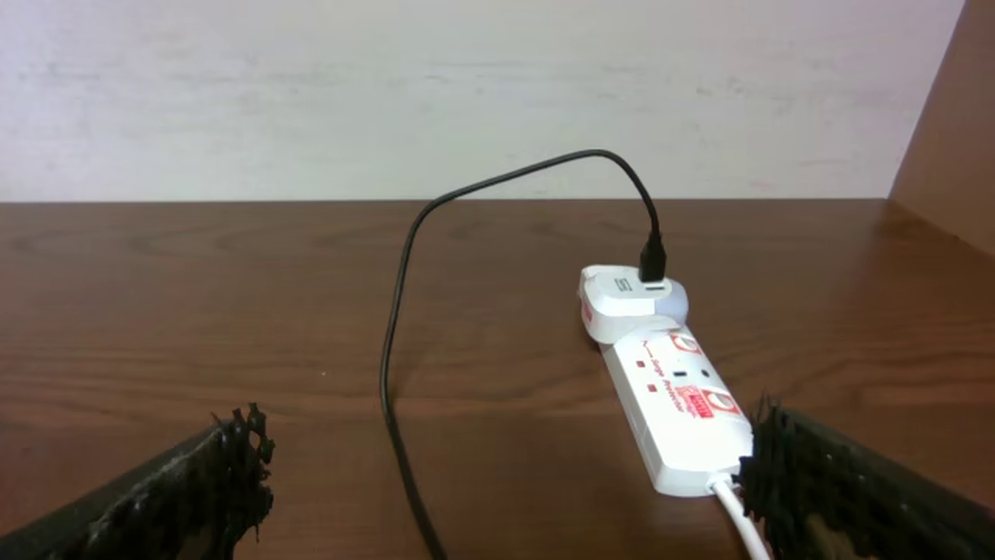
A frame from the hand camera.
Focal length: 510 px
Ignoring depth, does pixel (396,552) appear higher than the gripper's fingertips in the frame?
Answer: nope
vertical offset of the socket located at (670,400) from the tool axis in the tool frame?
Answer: down by 0.120 m
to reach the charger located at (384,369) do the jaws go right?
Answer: nope
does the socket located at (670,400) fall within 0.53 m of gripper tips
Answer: yep
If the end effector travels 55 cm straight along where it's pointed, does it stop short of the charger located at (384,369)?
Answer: nope
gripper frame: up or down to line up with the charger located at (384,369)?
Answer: down
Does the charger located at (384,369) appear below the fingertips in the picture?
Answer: nope
